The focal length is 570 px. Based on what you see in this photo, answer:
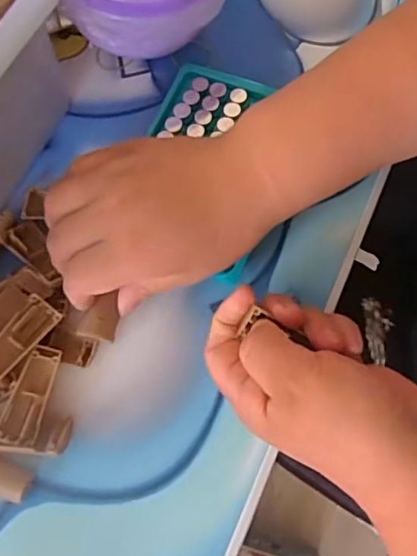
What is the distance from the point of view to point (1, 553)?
1.093ft

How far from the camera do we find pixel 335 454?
0.250 meters

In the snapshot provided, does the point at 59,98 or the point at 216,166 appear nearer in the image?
the point at 216,166

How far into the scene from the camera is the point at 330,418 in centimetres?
24.4

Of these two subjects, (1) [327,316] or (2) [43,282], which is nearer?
(1) [327,316]

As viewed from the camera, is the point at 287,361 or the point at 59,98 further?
the point at 59,98

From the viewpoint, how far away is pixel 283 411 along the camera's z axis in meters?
0.256

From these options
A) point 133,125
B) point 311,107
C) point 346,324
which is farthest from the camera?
point 133,125

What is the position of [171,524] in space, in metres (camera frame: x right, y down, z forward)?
(-0.017, 0.126, 0.330)

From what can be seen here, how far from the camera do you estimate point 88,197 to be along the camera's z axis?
30.0cm

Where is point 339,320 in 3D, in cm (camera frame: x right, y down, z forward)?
(7.1, 2.2, 30.8)

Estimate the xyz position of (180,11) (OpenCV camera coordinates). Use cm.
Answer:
(-1.8, -15.9, 32.5)

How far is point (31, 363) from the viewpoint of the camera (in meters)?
0.340

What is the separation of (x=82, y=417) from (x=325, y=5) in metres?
0.322

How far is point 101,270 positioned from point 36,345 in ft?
0.226

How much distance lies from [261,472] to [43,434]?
118 millimetres

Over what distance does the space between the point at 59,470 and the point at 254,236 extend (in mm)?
164

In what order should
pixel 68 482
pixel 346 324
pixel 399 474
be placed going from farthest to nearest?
pixel 68 482 → pixel 346 324 → pixel 399 474

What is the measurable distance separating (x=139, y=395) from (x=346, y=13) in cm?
29.8

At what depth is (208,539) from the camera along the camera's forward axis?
32.6 cm

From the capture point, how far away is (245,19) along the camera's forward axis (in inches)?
15.78

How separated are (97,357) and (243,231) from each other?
4.56 inches

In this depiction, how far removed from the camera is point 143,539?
1.081 feet
